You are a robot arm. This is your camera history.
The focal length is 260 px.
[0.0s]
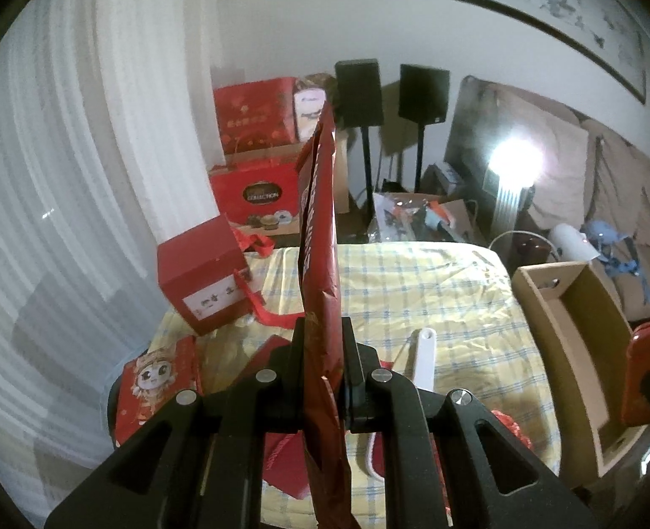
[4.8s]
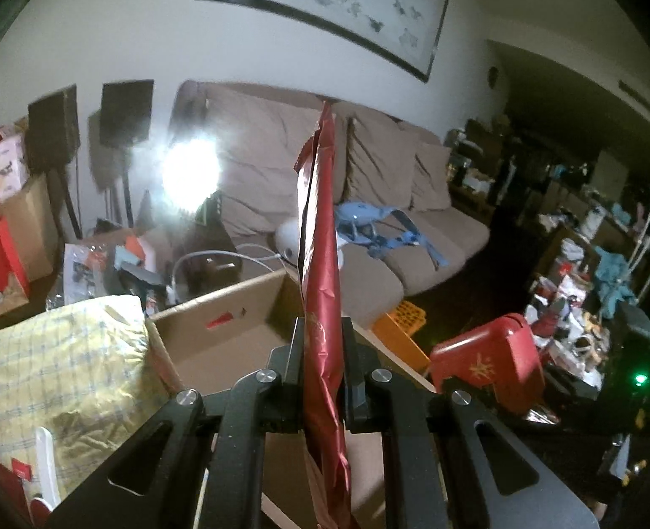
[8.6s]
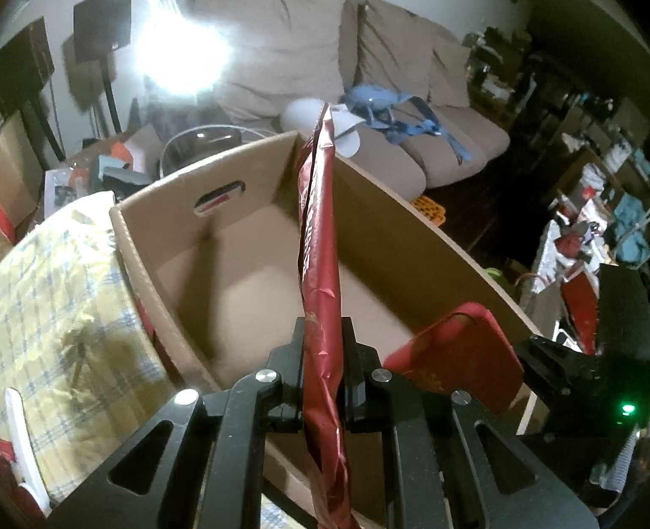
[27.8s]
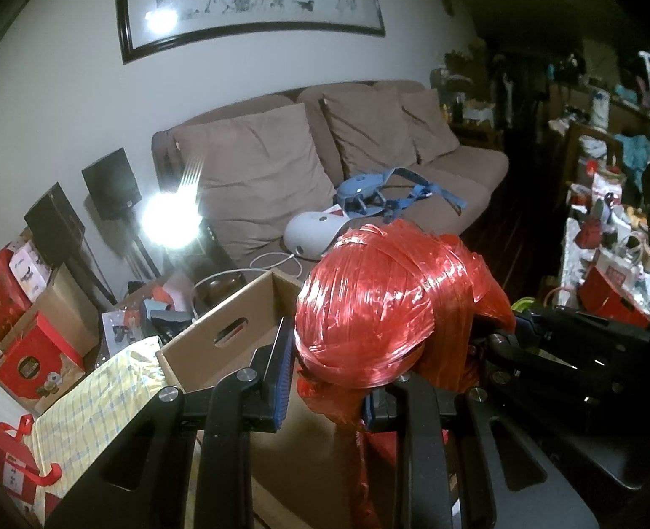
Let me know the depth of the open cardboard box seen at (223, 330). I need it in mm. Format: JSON {"value_mm": 402}
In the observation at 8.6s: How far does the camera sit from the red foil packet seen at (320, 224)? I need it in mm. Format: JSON {"value_mm": 95}
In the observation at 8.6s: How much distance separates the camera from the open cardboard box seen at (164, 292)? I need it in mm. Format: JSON {"value_mm": 258}
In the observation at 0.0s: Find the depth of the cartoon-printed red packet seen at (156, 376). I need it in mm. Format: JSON {"value_mm": 279}
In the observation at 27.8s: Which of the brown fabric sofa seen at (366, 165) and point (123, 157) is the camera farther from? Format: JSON {"value": "brown fabric sofa seen at (366, 165)"}
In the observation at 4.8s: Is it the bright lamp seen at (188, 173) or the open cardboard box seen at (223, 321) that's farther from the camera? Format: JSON {"value": "bright lamp"}
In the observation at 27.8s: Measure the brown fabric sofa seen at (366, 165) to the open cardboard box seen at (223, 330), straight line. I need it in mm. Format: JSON {"value_mm": 1021}
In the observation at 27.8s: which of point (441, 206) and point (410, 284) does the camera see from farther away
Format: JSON {"value": "point (441, 206)"}
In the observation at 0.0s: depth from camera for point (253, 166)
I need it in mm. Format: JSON {"value_mm": 679}
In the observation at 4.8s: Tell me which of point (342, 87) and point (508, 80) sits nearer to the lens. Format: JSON {"value": "point (342, 87)"}
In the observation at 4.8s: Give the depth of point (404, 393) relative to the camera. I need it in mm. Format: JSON {"value_mm": 69}
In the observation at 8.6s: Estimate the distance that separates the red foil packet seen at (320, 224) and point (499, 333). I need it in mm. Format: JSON {"value_mm": 133}
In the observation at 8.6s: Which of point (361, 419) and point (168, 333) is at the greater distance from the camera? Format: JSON {"value": "point (168, 333)"}
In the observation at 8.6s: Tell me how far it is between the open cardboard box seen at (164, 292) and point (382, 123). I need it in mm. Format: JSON {"value_mm": 851}
